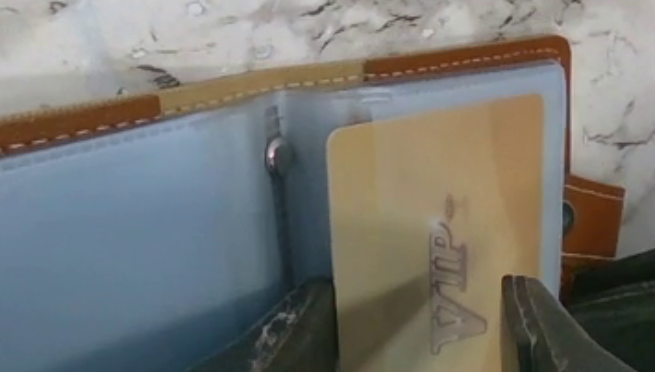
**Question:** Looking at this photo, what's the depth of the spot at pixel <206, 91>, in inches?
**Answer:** About 5.5 inches

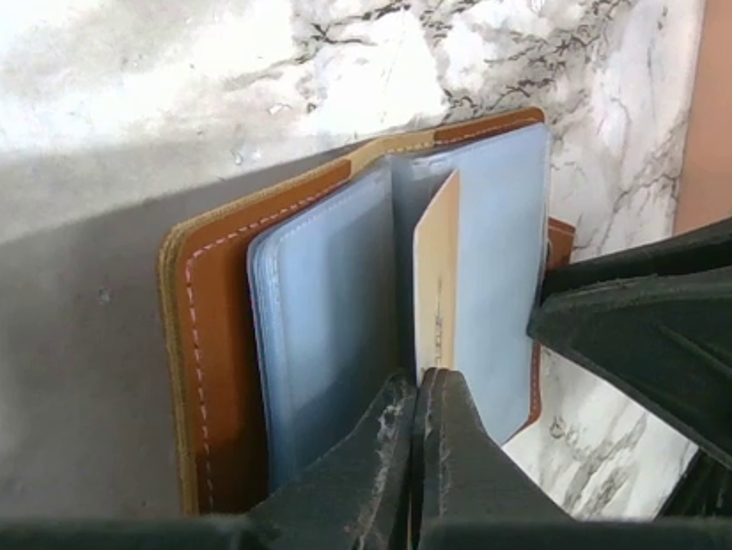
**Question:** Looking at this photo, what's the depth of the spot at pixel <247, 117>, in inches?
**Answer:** About 5.8 inches

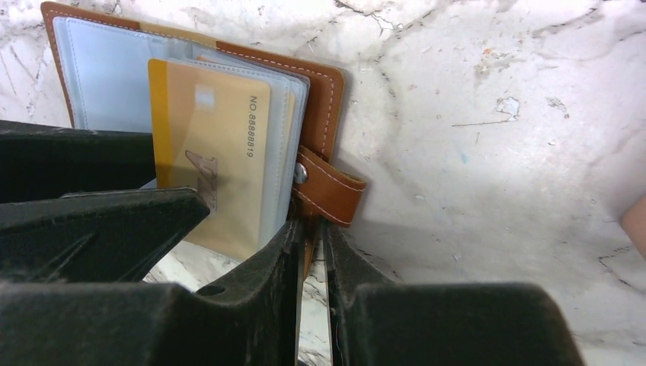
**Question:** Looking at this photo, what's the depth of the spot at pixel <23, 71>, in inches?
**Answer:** About 8.5 inches

